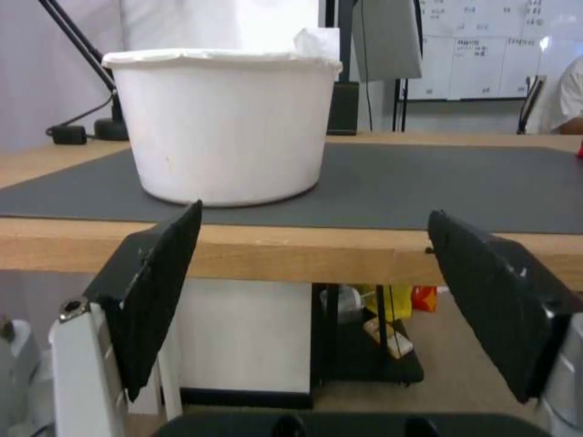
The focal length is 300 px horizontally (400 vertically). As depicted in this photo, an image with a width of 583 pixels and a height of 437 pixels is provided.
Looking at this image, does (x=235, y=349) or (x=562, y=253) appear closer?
(x=562, y=253)

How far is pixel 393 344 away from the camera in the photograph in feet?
4.04

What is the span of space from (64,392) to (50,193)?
0.33m

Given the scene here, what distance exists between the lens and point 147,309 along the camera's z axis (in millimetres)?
88

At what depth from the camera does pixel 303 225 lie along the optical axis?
25.7 cm

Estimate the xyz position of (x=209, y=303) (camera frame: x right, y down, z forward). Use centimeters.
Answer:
(-29.1, 22.3, 103.8)

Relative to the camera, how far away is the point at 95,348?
6.7 cm

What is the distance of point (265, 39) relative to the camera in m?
0.81

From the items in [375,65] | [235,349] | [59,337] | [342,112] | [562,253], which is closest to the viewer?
[59,337]

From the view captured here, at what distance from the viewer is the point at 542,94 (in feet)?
6.26

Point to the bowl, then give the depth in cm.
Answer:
(222, 125), 24.7 cm

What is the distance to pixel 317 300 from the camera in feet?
3.82

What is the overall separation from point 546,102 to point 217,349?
2262 millimetres

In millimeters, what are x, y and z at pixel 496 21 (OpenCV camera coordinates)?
(1830, -1329, 2617)

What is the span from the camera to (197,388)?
43.99 inches

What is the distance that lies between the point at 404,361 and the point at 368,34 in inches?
56.01

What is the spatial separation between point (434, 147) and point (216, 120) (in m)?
0.48

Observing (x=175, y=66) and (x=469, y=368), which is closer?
(x=175, y=66)
